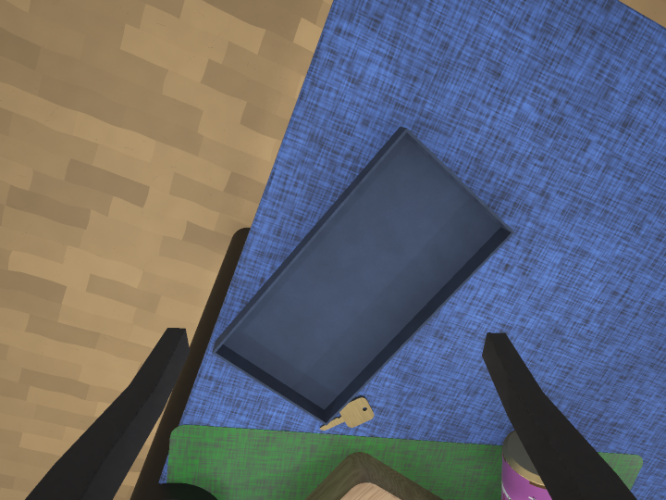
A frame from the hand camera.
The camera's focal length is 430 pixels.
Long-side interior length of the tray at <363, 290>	212 mm
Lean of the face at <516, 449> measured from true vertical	0 deg
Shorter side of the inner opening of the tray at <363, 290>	111 mm
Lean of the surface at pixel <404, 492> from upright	0 deg
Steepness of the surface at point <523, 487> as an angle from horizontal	58 deg
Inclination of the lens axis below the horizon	70 deg
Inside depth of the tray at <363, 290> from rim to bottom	16 mm
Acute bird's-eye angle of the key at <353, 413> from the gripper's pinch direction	25 deg
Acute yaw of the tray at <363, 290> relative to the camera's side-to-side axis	49 deg
